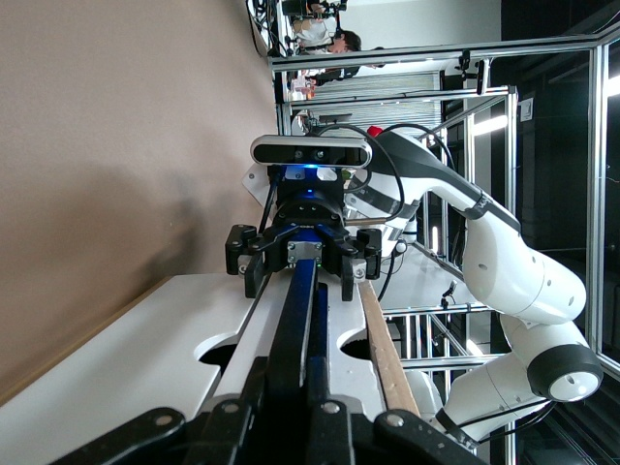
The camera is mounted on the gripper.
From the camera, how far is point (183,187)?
46.3 cm
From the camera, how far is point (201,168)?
53.9 cm
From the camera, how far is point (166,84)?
43.0 cm
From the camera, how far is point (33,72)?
23.2 cm
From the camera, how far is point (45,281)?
22.9 cm
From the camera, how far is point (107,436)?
10.1 cm
